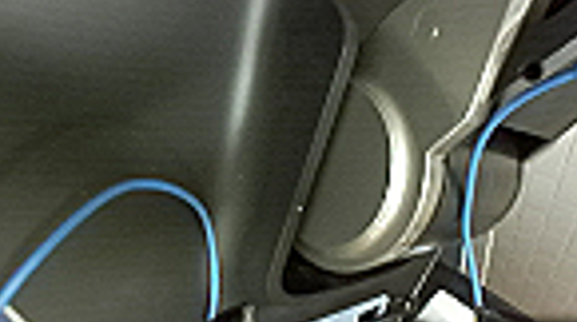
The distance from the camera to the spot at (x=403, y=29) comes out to 188mm.
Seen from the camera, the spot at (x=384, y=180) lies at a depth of 182mm.
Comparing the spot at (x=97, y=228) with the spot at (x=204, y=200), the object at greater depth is the spot at (x=204, y=200).
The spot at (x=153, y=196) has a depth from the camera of 183mm.
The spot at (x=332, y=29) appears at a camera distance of 190mm.
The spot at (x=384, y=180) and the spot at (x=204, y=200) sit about 101mm from each other.
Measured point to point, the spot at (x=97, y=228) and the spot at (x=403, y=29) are 181mm apart.
